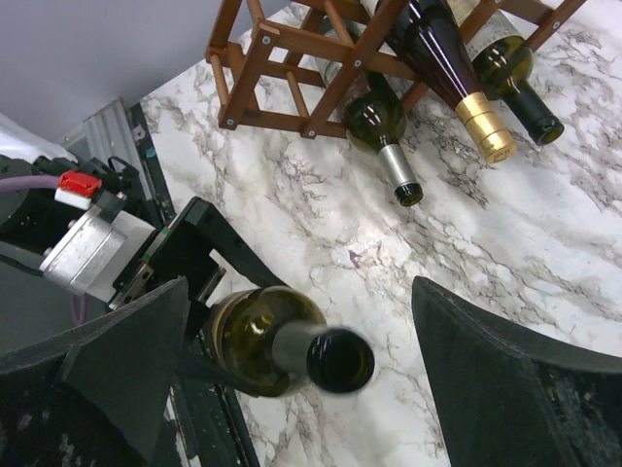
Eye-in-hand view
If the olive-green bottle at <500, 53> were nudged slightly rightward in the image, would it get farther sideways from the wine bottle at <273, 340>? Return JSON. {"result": "yes"}
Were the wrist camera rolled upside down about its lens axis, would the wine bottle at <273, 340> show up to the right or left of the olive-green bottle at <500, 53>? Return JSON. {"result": "right"}
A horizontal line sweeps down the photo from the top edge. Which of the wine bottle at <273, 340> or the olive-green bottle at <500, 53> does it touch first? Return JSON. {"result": "the olive-green bottle"}
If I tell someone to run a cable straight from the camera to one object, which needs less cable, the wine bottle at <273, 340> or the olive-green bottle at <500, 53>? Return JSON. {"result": "the wine bottle"}
